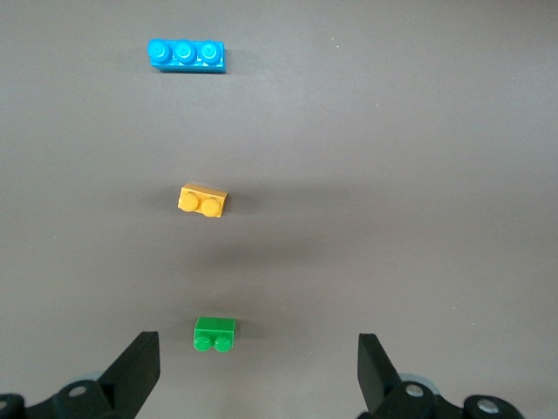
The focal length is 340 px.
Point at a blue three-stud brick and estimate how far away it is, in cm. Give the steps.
Pixel: (187, 56)
Edge pixels: (148, 54), (224, 57)
Apparent span = √((224 − 148)² + (57 − 54)²) = 76 px
Real span ≈ 9.6 cm
Depth = focal length × real span / apparent span = 340 × 9.6 / 76 = 42.9 cm
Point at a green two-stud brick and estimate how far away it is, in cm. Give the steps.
Pixel: (214, 332)
Edge pixels: (195, 333), (234, 336)
Apparent span = √((234 − 195)² + (336 − 333)²) = 39 px
Real span ≈ 6.2 cm
Depth = focal length × real span / apparent span = 340 × 6.2 / 39 = 54.1 cm
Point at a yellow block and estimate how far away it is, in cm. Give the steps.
Pixel: (206, 201)
Edge pixels: (179, 195), (223, 206)
Apparent span = √((223 − 179)² + (206 − 195)²) = 45 px
Real span ≈ 6.1 cm
Depth = focal length × real span / apparent span = 340 × 6.1 / 45 = 46.1 cm
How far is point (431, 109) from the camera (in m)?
0.51
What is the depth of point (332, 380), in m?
0.62
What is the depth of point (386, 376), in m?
0.12
